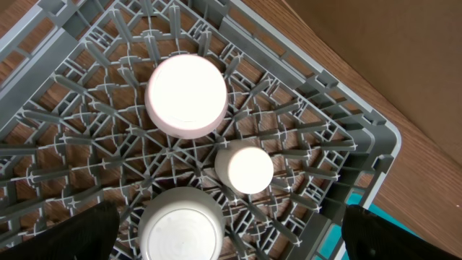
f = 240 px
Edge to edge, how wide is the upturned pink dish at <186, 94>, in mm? ~105 mm
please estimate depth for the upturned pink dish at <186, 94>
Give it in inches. ~11.7 in
